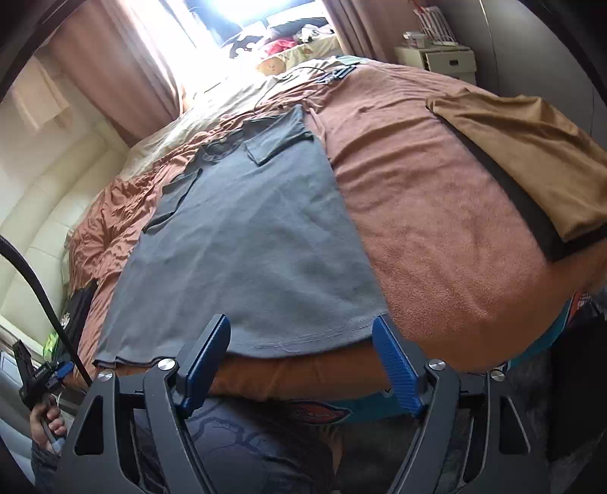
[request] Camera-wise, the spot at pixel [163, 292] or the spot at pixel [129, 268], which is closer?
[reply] spot at pixel [163, 292]
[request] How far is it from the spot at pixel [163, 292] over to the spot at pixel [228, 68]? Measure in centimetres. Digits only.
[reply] 190
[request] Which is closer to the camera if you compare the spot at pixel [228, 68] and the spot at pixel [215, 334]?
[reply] spot at pixel [215, 334]
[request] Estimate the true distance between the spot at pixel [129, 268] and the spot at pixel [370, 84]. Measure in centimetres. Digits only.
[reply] 83
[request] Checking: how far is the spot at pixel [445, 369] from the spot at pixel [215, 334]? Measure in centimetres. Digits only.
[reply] 9
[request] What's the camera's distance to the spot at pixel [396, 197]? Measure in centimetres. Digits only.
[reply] 28
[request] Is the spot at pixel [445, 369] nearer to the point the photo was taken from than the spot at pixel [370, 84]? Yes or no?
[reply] Yes
